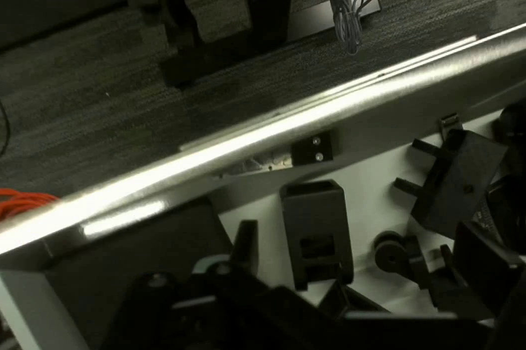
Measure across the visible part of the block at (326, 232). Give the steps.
Actual span ~ 4.5 cm
Opposite edges: (286, 238), (349, 229)
Apparent span = sqrt((349 - 286)**2 + (238 - 229)**2) = 64 px
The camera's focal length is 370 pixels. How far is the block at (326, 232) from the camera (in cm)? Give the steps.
Distance = focal length * actual span / apparent span = 370 * 4.5 / 64 = 26.0 cm
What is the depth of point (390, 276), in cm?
31.5
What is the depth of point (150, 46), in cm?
105.4
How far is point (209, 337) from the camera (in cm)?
11.4
